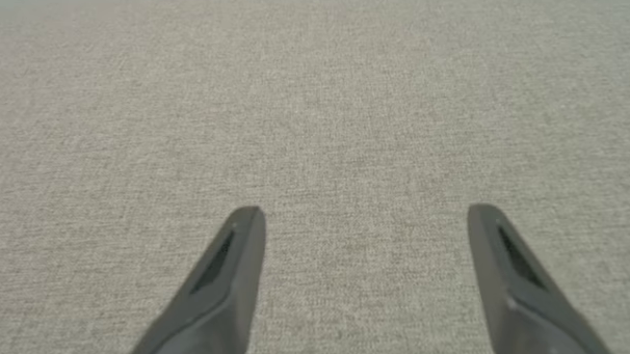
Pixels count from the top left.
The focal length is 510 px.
The spot at (411, 332) or the spot at (15, 148), farther from camera?
=> The spot at (15, 148)
The spot at (517, 223) or the spot at (335, 70), farther from camera?
=> The spot at (335, 70)
The spot at (392, 222) or the spot at (154, 174), farther from camera?
=> The spot at (154, 174)
